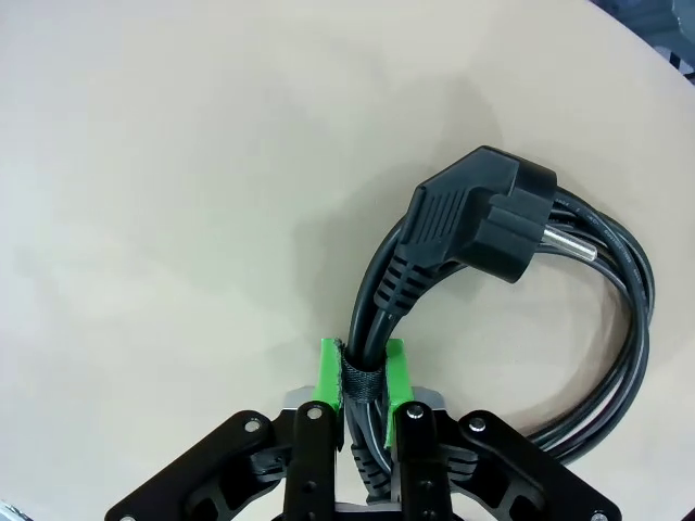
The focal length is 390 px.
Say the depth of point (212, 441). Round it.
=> 9 centimeters
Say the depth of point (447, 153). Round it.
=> 13 centimeters
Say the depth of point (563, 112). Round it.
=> 12 centimeters
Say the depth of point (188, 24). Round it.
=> 12 centimeters
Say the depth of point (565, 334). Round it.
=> 16 centimeters
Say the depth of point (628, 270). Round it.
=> 13 centimeters
